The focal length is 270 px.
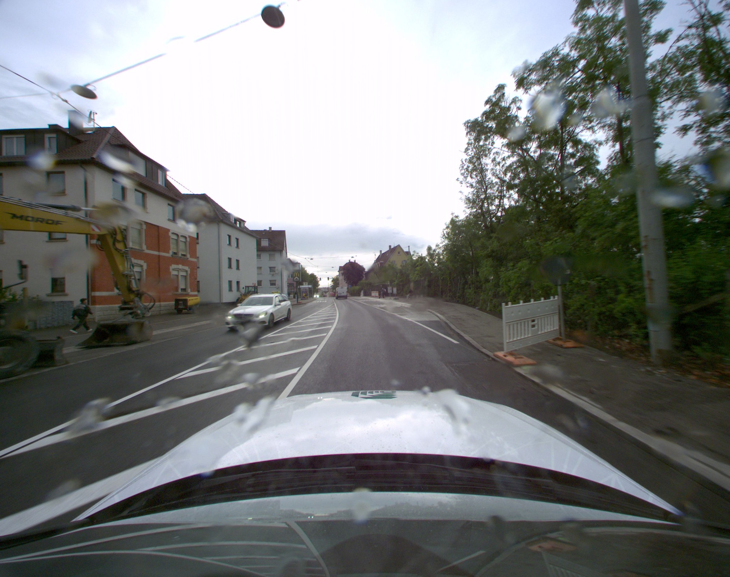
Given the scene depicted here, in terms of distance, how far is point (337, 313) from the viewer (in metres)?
18.6

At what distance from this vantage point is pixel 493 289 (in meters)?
13.6

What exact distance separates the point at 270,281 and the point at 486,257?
48.1 metres

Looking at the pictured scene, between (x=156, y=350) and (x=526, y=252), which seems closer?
(x=156, y=350)

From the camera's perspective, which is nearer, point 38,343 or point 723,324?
point 723,324

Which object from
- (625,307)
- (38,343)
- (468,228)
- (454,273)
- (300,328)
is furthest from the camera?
(454,273)

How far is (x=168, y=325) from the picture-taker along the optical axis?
1458 cm

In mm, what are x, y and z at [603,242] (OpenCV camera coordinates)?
(5433, -1016, 6371)

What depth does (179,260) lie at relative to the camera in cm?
2437

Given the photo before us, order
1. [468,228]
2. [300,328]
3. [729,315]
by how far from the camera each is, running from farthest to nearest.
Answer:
[468,228] → [300,328] → [729,315]

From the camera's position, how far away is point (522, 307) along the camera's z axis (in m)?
5.90

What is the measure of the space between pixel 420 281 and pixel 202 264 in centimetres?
2715

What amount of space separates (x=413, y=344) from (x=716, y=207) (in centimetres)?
715

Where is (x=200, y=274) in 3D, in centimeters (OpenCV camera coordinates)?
(-1991, -142, 3203)

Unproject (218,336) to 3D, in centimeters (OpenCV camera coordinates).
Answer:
(-563, 180, 1011)

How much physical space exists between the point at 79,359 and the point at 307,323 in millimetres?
7415

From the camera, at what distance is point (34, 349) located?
19.8 feet

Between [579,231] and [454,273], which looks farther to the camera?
[454,273]

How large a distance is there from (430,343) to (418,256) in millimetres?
32846

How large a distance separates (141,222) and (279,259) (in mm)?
33911

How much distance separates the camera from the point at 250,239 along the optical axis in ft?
131

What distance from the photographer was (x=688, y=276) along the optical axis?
4437mm

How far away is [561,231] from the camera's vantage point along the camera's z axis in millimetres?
10095
